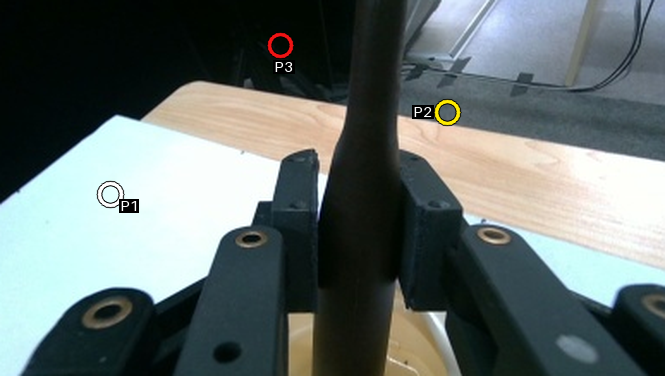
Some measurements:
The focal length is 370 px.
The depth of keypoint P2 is 1345 mm.
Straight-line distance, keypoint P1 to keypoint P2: 1223 mm.
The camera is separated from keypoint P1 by 318 mm.
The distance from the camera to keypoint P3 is 1311 mm.
